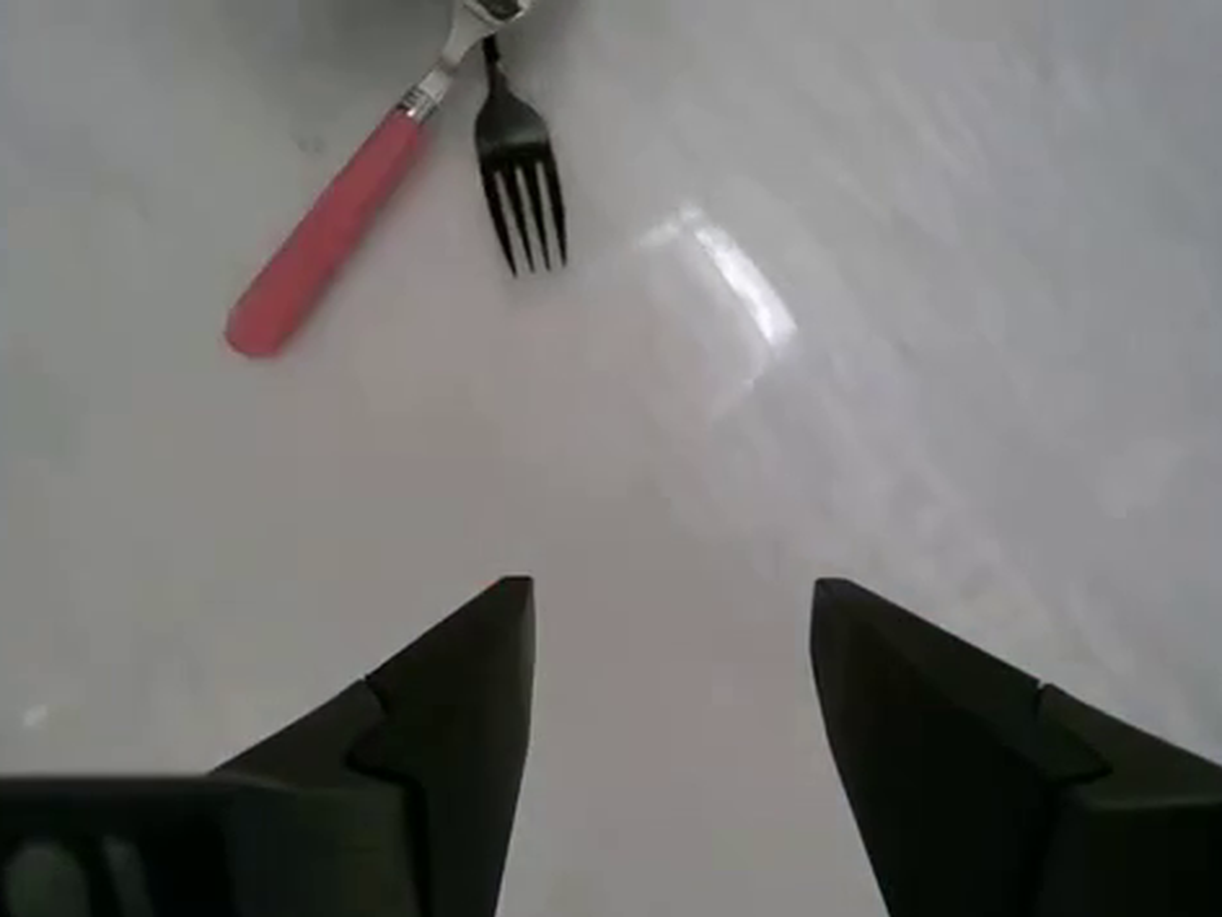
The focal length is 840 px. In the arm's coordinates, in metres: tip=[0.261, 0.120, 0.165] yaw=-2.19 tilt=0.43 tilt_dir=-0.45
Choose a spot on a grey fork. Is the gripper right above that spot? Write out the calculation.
Grey fork: at (511, 130)
Where the gripper would land: (670, 559)
Gap right in the picture ≈ -0.052 m
Gap up in the picture ≈ 0.141 m
Picture right, in the arm's axes = (cos(yaw), sin(yaw)) = (cos(-2.19), sin(-2.19)) = (-0.580, -0.814)
Picture up, in the arm's axes = (-sin(yaw), cos(yaw)) = (0.814, -0.580)
Move = gap right × picture right + gap up × picture up = -0.052 × (-0.580, -0.814) + 0.141 × (0.814, -0.580) = (0.145, -0.039) m
Target = tip + move = (0.261, 0.120) + (0.145, -0.039) = (0.406, 0.081) m
Distance to move = √(0.145² + (-0.039)²) = 0.150 m
Lined up (within 0.02 m)? 0.150 ≥ 0.02, so no
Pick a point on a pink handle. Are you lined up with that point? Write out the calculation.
Pink handle: at (291, 283)
Where the gripper would land: (670, 559)
Gap right in the picture ≈ -0.127 m
Gap up in the picture ≈ 0.092 m
Picture right, in the arm's axes = (cos(yaw), sin(yaw)) = (cos(-2.19), sin(-2.19)) = (-0.580, -0.814)
Picture up, in the arm's axes = (-sin(yaw), cos(yaw)) = (0.814, -0.580)
Move = gap right × picture right + gap up × picture up = -0.127 × (-0.580, -0.814) + 0.092 × (0.814, -0.580) = (0.149, 0.050) m
Target = tip + move = (0.261, 0.120) + (0.149, 0.050) = (0.410, 0.170) m
Distance to move = √(0.149² + 0.050²) = 0.157 m
Lined up (within 0.02 m)? 0.157 ≥ 0.02, so no
